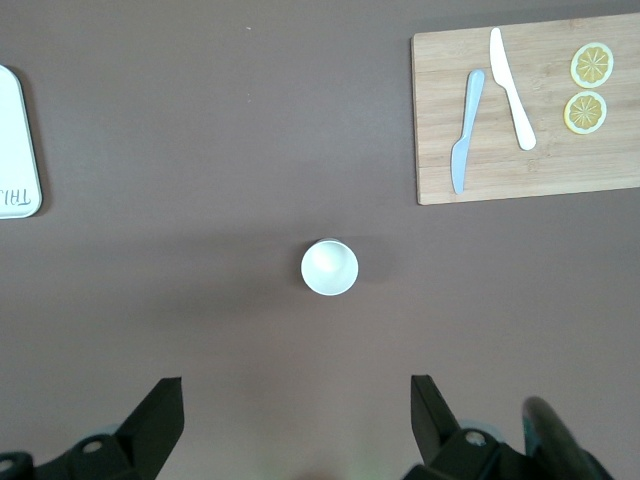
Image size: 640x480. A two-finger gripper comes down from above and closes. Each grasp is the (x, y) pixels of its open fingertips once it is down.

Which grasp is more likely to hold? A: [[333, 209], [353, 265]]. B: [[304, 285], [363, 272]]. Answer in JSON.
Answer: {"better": "B", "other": "finger_hits_object"}

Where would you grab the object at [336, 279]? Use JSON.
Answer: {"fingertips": [[298, 267], [361, 266]]}

